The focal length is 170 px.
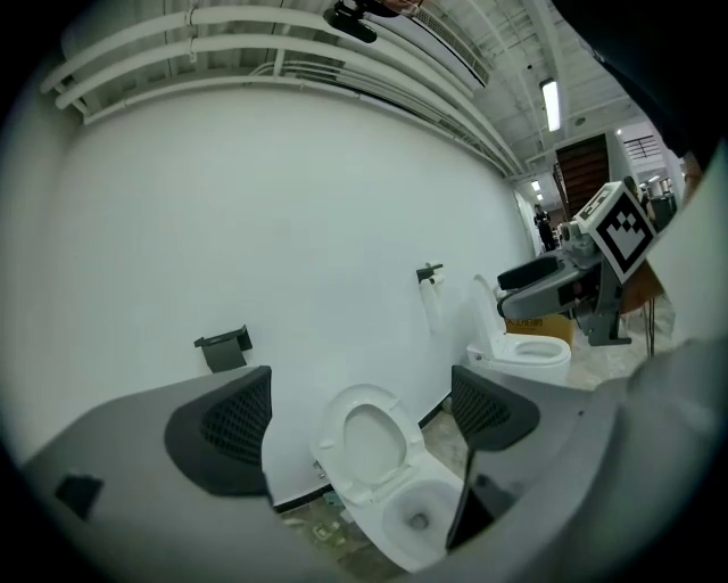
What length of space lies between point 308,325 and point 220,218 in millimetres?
589

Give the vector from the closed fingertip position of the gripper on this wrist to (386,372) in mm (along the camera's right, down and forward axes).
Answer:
(123, 412, 768)

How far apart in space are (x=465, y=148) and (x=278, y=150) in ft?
8.078

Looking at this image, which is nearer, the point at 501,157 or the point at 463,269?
the point at 463,269

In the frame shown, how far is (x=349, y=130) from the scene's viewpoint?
891 millimetres

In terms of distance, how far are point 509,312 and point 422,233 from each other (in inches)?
42.42

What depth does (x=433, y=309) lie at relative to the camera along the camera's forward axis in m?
1.003

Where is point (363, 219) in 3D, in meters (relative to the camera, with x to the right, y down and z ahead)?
(0.006, -0.374, 0.884)

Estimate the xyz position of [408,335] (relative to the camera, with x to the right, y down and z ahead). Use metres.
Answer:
(0.276, 0.280, 0.977)

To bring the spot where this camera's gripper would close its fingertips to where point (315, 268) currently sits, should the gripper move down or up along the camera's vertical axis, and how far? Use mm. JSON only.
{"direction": "up", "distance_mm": 143}

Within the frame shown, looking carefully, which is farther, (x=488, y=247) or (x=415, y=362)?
(x=488, y=247)

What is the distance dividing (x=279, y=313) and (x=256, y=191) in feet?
1.791

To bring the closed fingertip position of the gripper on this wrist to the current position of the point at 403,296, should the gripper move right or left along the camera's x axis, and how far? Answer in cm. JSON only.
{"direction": "right", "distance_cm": 23.0}

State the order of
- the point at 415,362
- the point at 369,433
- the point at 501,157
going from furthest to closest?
1. the point at 501,157
2. the point at 415,362
3. the point at 369,433

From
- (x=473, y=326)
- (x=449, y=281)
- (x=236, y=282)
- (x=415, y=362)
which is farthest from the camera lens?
(x=473, y=326)

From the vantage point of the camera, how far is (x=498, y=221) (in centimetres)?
202.1

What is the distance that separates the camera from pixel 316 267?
2.443 feet

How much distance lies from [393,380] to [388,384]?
35mm

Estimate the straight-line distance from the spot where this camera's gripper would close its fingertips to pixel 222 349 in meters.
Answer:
0.604

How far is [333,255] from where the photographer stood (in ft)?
2.589

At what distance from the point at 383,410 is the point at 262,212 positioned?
2.941 feet

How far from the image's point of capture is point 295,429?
2.035 feet

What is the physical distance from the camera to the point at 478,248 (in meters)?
1.539

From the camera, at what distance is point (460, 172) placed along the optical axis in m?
1.567

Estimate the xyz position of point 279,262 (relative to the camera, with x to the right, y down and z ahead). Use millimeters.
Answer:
(-346, -108, 667)

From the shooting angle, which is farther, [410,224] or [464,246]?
[464,246]

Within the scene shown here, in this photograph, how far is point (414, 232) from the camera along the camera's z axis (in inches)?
42.17
